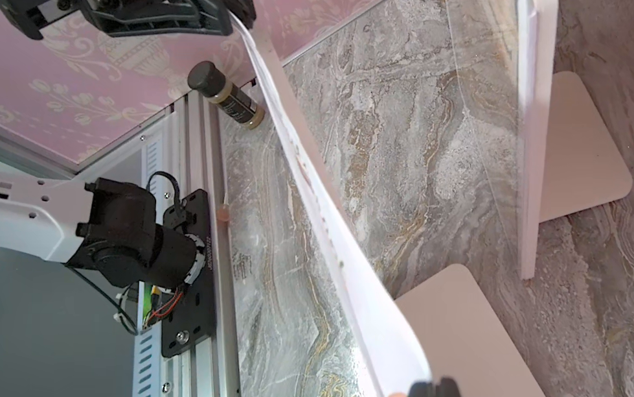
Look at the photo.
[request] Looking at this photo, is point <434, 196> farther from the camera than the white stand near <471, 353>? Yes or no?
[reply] Yes.
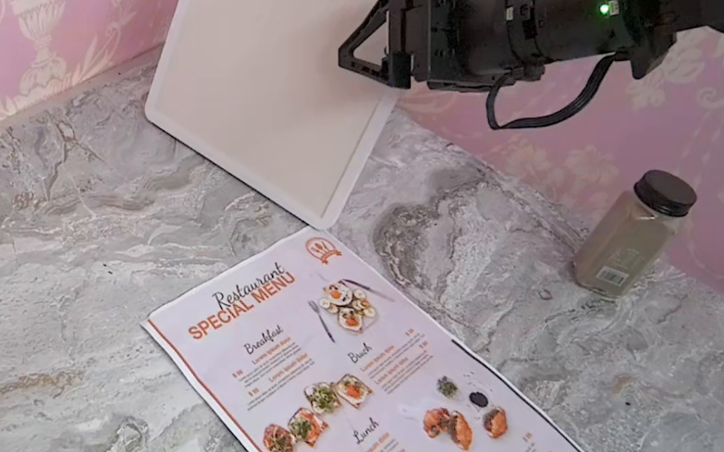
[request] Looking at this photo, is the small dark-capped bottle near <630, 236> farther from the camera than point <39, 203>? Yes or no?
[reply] Yes.
